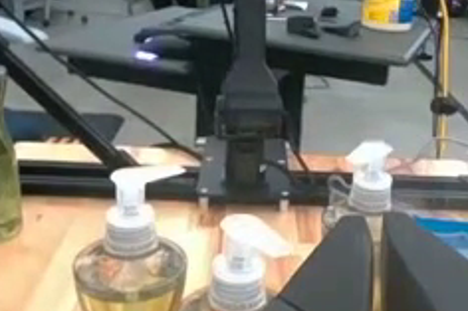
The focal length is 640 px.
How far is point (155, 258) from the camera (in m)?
0.358
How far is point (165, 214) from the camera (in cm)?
82.6
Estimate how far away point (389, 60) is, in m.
1.142
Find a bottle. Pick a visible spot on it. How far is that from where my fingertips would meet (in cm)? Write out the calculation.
Where the fingertips would meet: pixel (377, 240), depth ≈ 10.9 cm
Bottle: pixel (129, 268), depth ≈ 35.0 cm
Ahead = object depth - fingertip depth = 35.0 - 10.9 = 24.1 cm
Right of the fingertips ≈ -11.1 cm
Down from the fingertips ≈ 5.6 cm
Straight-line distance = √(ahead² + right² + down²) = √(24.1² + (-11.1)² + 5.6²) = 27.1 cm
